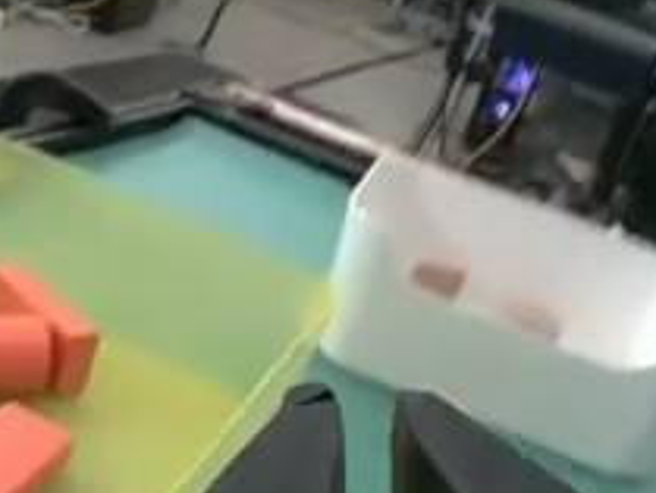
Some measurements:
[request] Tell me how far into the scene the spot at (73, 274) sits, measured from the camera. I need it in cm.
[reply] 51.7 centimetres
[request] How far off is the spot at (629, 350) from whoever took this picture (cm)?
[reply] 67.8 centimetres
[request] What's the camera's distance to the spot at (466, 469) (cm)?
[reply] 8.5 centimetres
